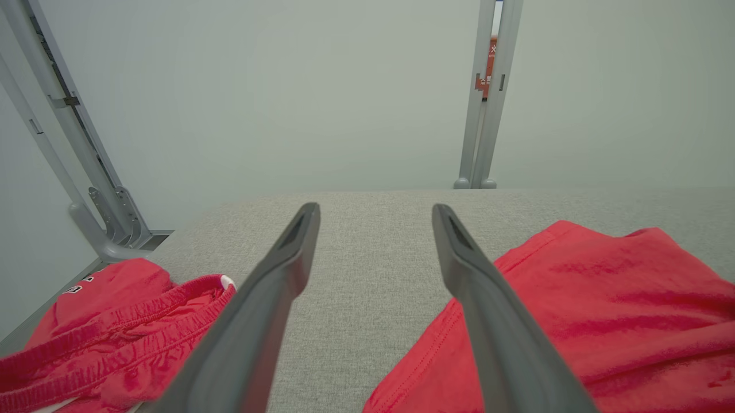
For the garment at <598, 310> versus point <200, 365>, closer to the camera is point <200, 365>.
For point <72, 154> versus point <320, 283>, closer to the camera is point <320, 283>.
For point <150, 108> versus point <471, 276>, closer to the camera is point <471, 276>.
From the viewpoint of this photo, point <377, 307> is 25 cm away.
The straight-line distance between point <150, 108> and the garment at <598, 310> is 92 cm.
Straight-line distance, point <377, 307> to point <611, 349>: 18 cm.
